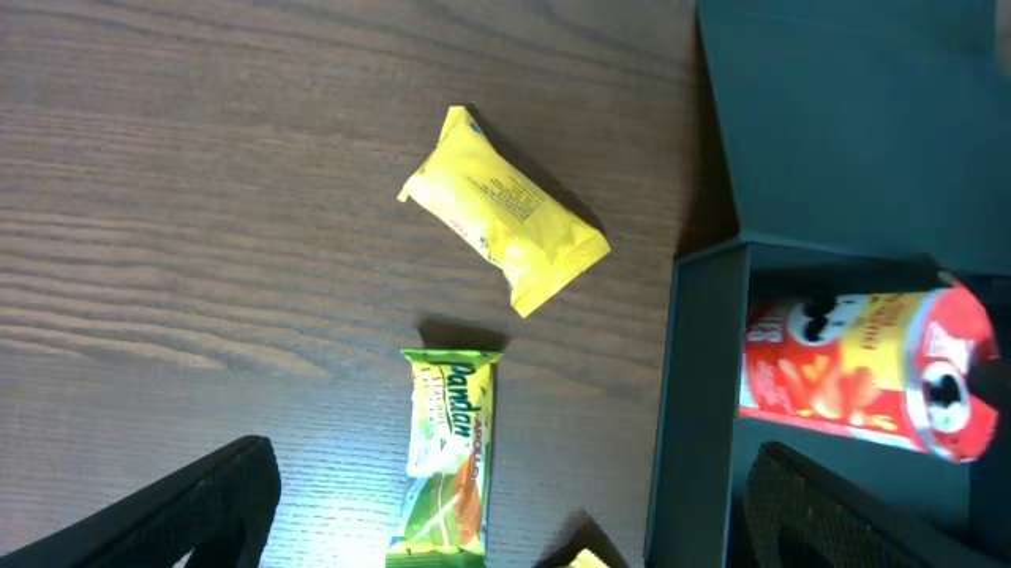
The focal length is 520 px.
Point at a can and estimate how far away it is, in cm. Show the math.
Location: (858, 362)
Edge pixels: (868, 294), (868, 439)
Apparent span = 439 - 294 = 145 px
Real span ≈ 6.3 cm
Depth = focal length × real span / apparent span = 520 × 6.3 / 145 = 22.6 cm
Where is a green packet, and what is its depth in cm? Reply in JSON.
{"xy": [439, 534], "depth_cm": 27.0}
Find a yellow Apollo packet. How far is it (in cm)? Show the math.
Location: (528, 235)
Edge pixels: (433, 153), (568, 282)
Apparent span = √((568 - 433)² + (282 - 153)²) = 187 px
Real span ≈ 10.2 cm
Depth = focal length × real span / apparent span = 520 × 10.2 / 187 = 28.4 cm
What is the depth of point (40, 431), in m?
0.28
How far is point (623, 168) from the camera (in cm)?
31.5
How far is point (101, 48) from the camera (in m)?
0.30
